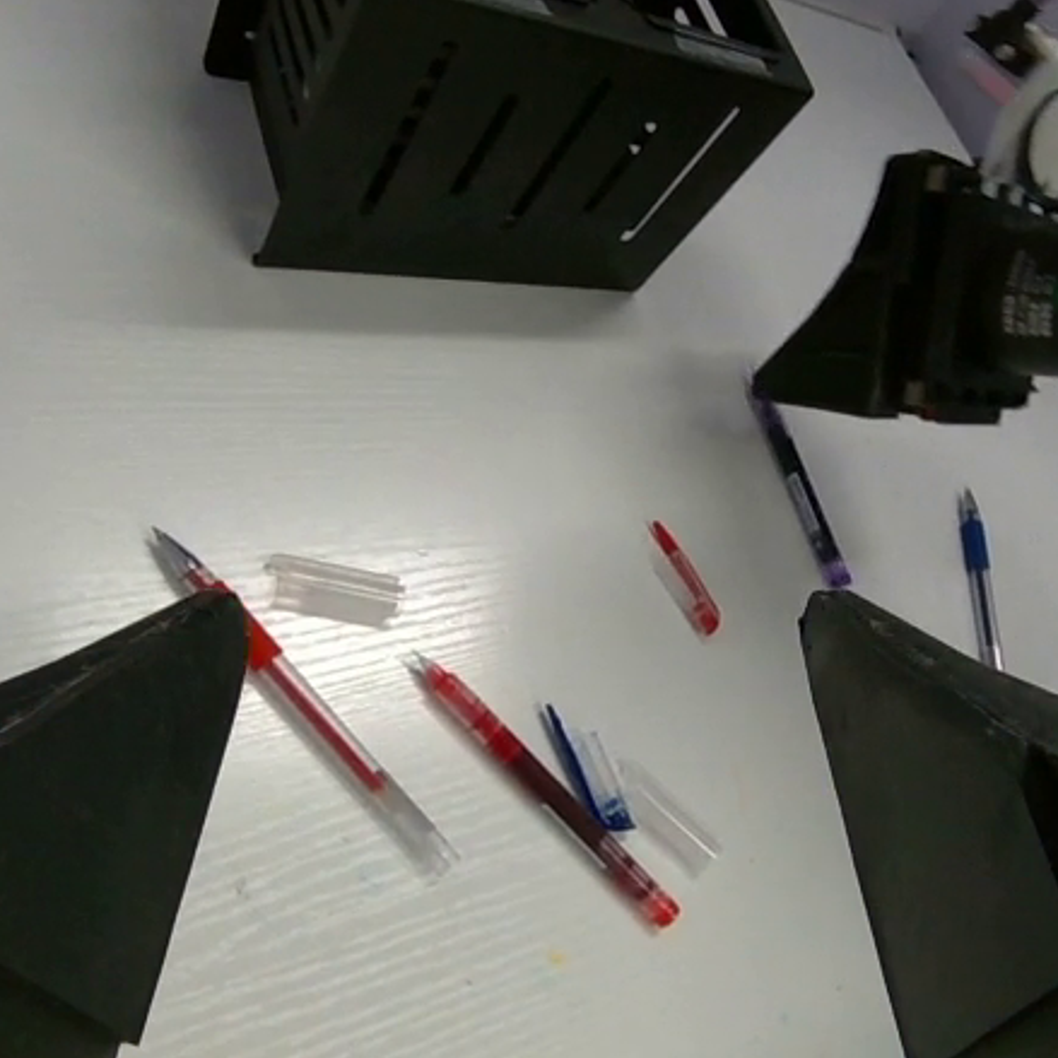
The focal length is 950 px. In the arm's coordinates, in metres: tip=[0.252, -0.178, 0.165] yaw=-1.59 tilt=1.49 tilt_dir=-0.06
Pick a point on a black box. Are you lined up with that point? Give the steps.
Black box: pixel (538, 124)
Spot straight below the gripper: (271, 838)
Error right in the picture: about 0.032 m
Error up in the picture: about 0.226 m
Picture right, in the arm's axes = (cos(yaw), sin(yaw)) = (cos(-1.59), sin(-1.59)) = (-0.019, -1.000)
Picture up, in the arm's axes = (-sin(yaw), cos(yaw)) = (1.000, -0.019)
Move = error right * picture right + error up * picture up = 0.032 * (-0.019, -1.000) + 0.226 * (1.000, -0.019) = (0.225, -0.036) m
New position = tip + move = (0.252, -0.178) + (0.225, -0.036) = (0.477, -0.214) m
Distance to move = sqrt(0.225^2 + (-0.036)^2) = 0.228 m
Lined up (within 0.02 m)? 0.228 >= 0.02, so no
